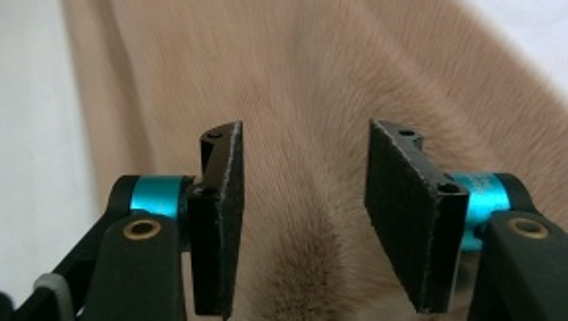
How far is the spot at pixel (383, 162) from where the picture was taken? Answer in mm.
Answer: 98 millimetres.
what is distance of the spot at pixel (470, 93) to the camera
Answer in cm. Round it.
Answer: That's 18 centimetres.
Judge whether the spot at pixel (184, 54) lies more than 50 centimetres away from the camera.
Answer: Nope
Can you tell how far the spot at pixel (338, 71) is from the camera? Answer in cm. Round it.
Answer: Around 19 centimetres.
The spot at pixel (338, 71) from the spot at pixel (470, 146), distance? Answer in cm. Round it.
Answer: ~6 centimetres
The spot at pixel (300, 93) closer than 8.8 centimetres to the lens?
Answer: Nope
